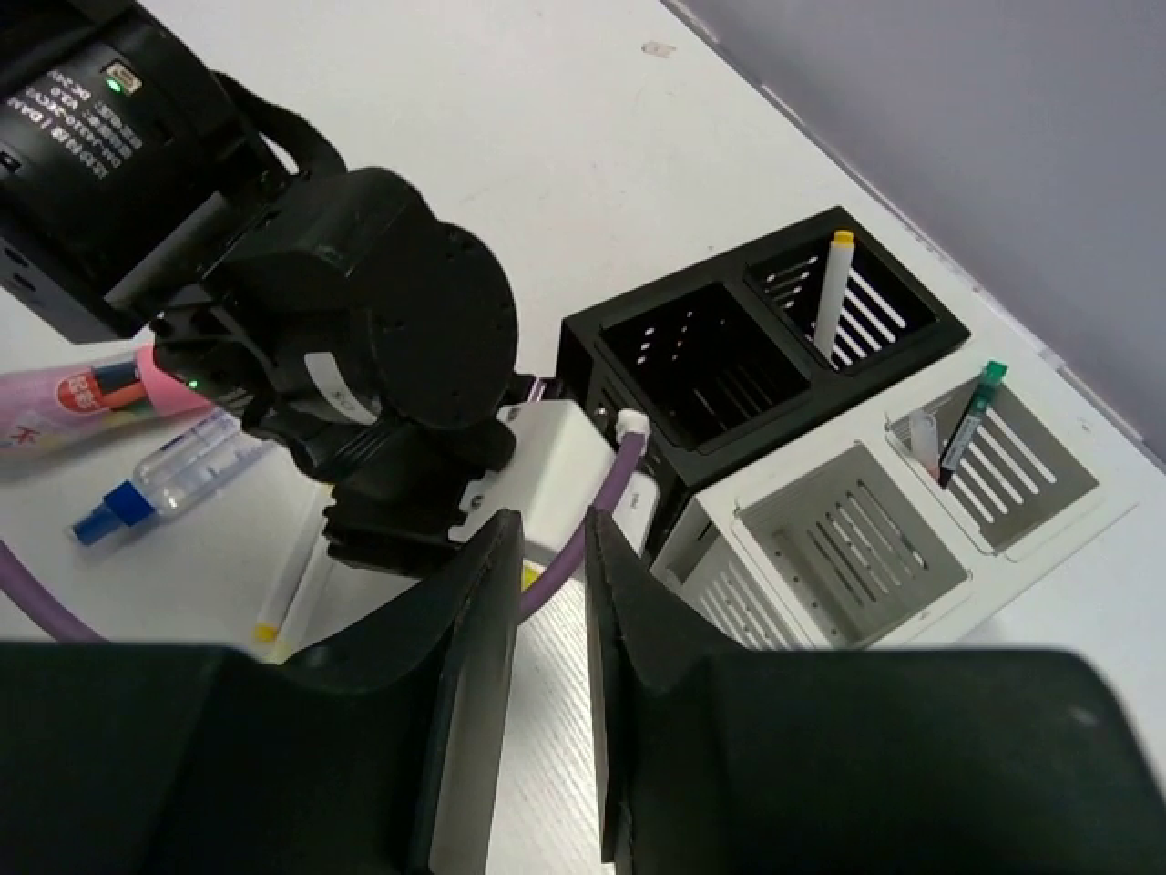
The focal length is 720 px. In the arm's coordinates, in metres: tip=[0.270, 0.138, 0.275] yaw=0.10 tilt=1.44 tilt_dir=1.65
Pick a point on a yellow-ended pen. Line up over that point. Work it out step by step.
Yellow-ended pen: at (833, 294)
Going straight down, the gripper lands at: (512, 742)
Error right in the image ≈ 0.168 m
Error up in the image ≈ 0.228 m
Image right, in the arm's axes = (cos(yaw), sin(yaw)) = (cos(0.10), sin(0.10)) = (0.995, 0.100)
Image up, in the arm's axes = (-sin(yaw), cos(yaw)) = (-0.100, 0.995)
Move = error right × image right + error up × image up = 0.168 × (0.995, 0.100) + 0.228 × (-0.100, 0.995) = (0.144, 0.244) m
Goal = tip + move = (0.270, 0.138) + (0.144, 0.244) = (0.414, 0.382) m
Distance to move = √(0.144² + 0.244²) = 0.283 m
Lined up before moving (within 0.02 m)? 0.283 ≥ 0.02, so no
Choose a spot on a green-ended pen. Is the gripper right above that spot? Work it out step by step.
Green-ended pen: at (966, 425)
Going straight down, the gripper lands at: (512, 742)
Error right in the image ≈ 0.220 m
Error up in the image ≈ 0.138 m
Image right, in the arm's axes = (cos(yaw), sin(yaw)) = (cos(0.10), sin(0.10)) = (0.995, 0.100)
Image up, in the arm's axes = (-sin(yaw), cos(yaw)) = (-0.100, 0.995)
Move = error right × image right + error up × image up = 0.220 × (0.995, 0.100) + 0.138 × (-0.100, 0.995) = (0.205, 0.159) m
Goal = tip + move = (0.270, 0.138) + (0.205, 0.159) = (0.475, 0.297) m
Distance to move = √(0.205² + 0.159²) = 0.259 m
Lined up (within 0.02 m)? 0.259 ≥ 0.02, so no
